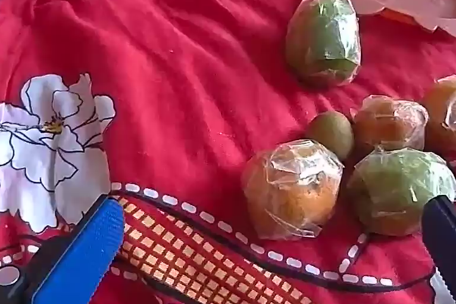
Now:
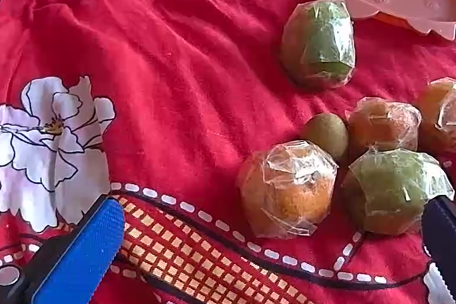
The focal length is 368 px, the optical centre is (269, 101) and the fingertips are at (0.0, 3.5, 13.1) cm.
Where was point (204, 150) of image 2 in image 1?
[207, 149]
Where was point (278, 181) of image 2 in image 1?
[282, 182]
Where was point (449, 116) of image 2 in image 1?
out of view
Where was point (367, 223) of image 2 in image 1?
[372, 225]
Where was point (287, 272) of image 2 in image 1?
[291, 275]
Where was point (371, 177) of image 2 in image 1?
[377, 177]
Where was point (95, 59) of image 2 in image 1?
[96, 56]
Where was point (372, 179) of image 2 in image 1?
[378, 179]
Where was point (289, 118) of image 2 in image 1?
[293, 116]
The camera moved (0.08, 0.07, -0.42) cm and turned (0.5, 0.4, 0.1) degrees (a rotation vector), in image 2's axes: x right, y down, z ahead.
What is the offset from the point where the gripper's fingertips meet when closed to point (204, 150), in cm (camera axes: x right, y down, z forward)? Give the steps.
Match in image 1: (207, 149)
Lens distortion: small
Without the rotation = (207, 149) rotated by (-0.5, -0.4, -0.1) degrees = (204, 152)
Shift in y = 152 - 150 = 2 px, too small to triangulate
Depth ≈ 17.3 cm
Right of the camera = (x - centre x) * depth / focal length = (204 - 269) * 17.3 / 368 = -3.1 cm
Down from the camera = (y - centre y) * depth / focal length = (150 - 101) * 17.3 / 368 = 2.3 cm
From the fingertips = (right, down, depth) - fingertips = (-3.1, 2.3, 17.3) - (0.0, 3.5, 13.1) = (-3.1, -1.2, 4.2) cm
Would the fingertips close on that exact spot? no
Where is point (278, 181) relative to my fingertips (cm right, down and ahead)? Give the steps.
Match in image 1: (282, 182)
Lens distortion: small
Without the rotation = (282, 182) rotated by (-0.5, -0.4, -0.1) degrees = (280, 185)
Shift in y = 185 - 181 = 4 px, too small to triangulate
Depth ≈ 14.6 cm
Right of the camera = (x - centre x) * depth / focal length = (278 - 269) * 14.6 / 368 = 0.4 cm
Down from the camera = (y - centre y) * depth / focal length = (181 - 101) * 14.6 / 368 = 3.2 cm
From the fingertips = (right, down, depth) - fingertips = (0.4, 3.2, 14.6) - (0.0, 3.5, 13.1) = (0.4, -0.3, 1.5) cm
Would the fingertips close on that exact spot? no
